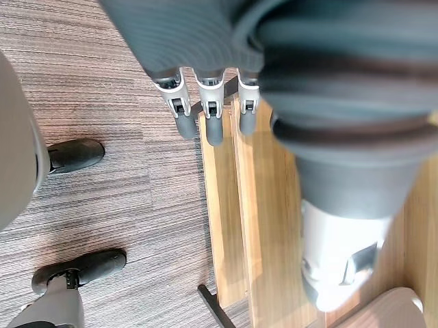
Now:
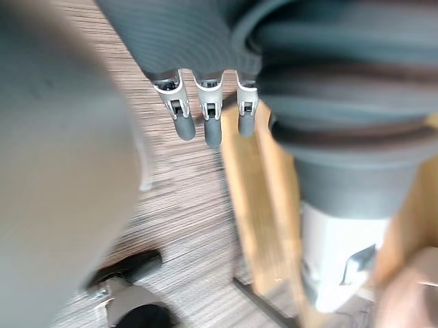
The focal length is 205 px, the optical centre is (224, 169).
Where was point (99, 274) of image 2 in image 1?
[55, 268]
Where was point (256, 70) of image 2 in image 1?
on the gripper
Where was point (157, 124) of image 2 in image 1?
[139, 117]
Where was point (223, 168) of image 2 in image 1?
[203, 171]
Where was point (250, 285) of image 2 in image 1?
[216, 295]
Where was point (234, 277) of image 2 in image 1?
[200, 285]
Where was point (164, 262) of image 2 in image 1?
[128, 262]
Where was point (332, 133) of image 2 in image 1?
on the gripper
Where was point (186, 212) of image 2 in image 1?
[159, 213]
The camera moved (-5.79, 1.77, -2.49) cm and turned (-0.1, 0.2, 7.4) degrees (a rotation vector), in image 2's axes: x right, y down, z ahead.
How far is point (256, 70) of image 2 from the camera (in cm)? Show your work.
Match in image 1: it moves with the camera, so can't triangulate
Depth ≈ 7.7 cm
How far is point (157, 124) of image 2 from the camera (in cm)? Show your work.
Match in image 1: (139, 117)
Lens distortion: small
Without the rotation = (139, 117) rotated by (0.1, -0.2, -7.4) degrees = (132, 128)
Disparity in x = 132 - 157 = -25 px
Pixels from centre = 132 - 224 = -92 px
Depth = (focal length × move right - pixels from centre × move ahead) / disparity = (205 × (-5.79) - (-92) × (-2.49)) / (-25) = (-1186.95 - 229.08) / (-25) = -1416.03 / (-25) = 56.6 cm
